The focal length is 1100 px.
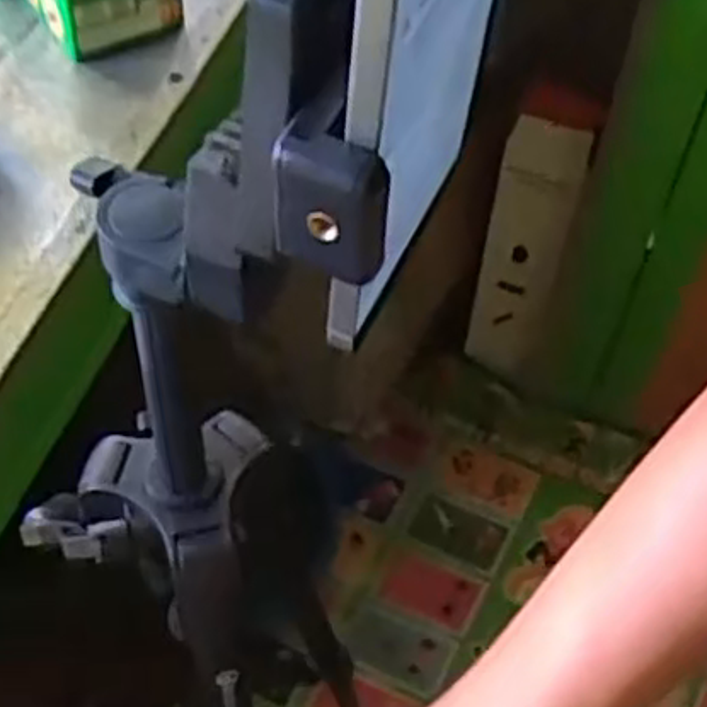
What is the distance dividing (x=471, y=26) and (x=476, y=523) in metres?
1.219

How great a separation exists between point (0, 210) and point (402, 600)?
0.873 metres

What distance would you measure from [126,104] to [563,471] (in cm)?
93.4

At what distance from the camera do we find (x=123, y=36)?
2.151ft

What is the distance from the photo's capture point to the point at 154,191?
31.6 centimetres

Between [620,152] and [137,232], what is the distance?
83.8cm

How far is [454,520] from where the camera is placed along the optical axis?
57.79 inches

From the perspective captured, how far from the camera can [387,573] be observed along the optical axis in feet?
4.481

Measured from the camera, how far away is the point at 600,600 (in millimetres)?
354

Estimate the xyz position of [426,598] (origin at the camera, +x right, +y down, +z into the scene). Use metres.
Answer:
(0.090, 0.305, 1.338)

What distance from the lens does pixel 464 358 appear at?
1468 millimetres

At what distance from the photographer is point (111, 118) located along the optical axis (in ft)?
1.999

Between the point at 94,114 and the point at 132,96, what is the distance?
26 mm

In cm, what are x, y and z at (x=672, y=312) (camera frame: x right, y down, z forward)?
(34.5, -4.0, 121.2)

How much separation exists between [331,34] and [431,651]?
1.135 meters

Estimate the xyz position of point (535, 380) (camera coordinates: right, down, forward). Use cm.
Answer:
(23.2, 3.9, 141.5)

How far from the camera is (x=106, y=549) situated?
0.410 metres

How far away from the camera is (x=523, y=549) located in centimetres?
138.1
